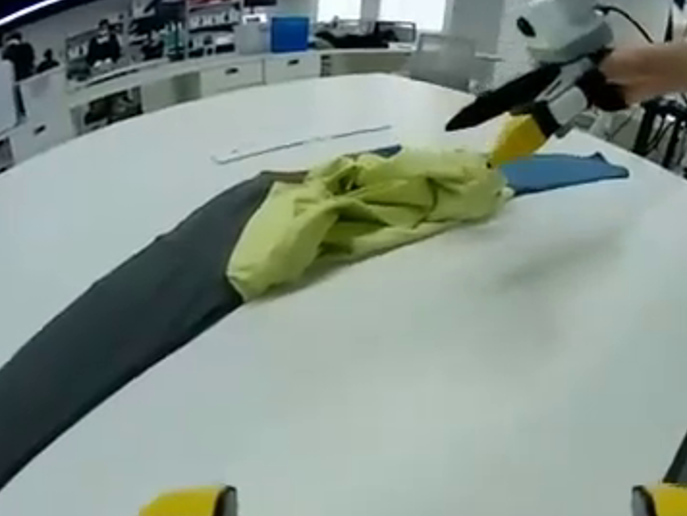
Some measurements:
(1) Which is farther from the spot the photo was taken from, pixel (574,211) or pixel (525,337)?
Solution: pixel (574,211)
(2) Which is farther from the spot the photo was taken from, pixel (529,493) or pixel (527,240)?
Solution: pixel (527,240)
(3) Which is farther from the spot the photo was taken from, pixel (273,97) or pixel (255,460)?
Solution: pixel (273,97)
